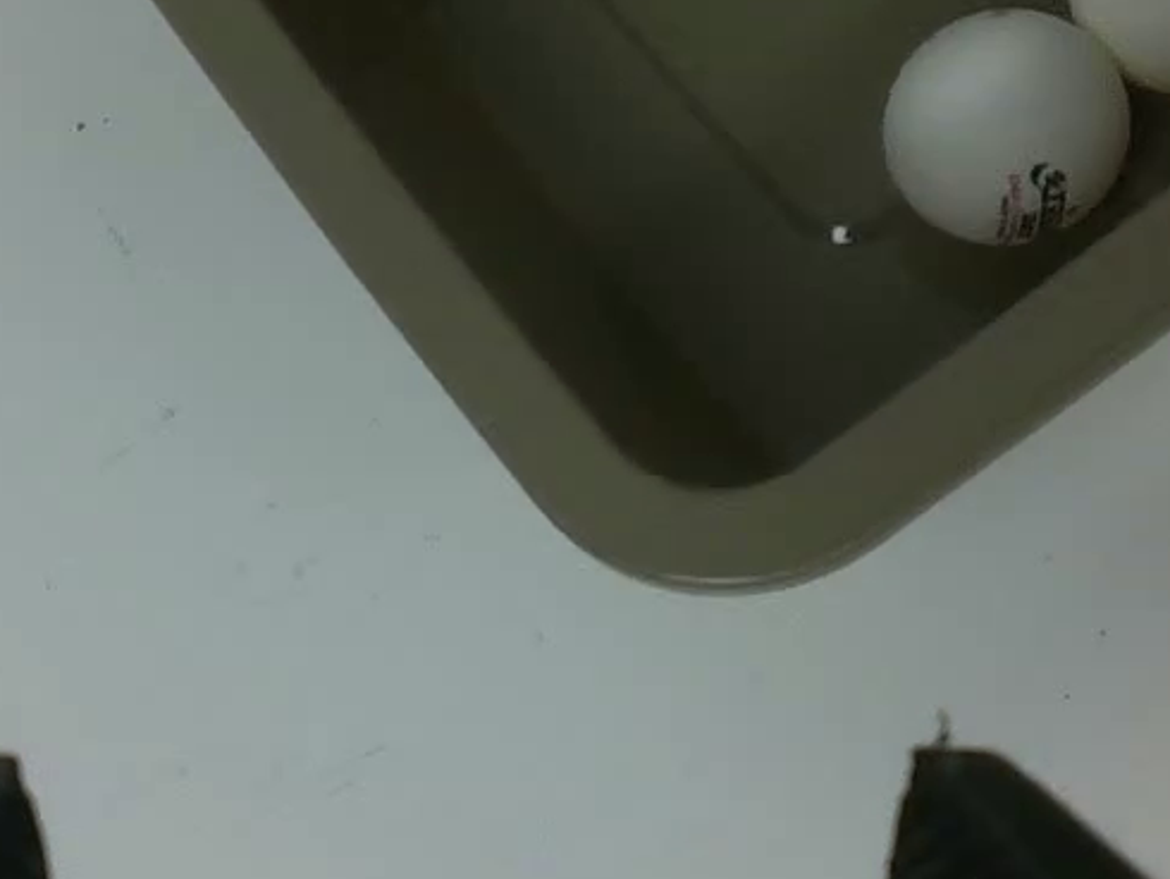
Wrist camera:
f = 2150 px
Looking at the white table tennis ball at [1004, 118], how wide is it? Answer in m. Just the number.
0.040
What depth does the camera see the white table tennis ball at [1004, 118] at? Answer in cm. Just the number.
35.5
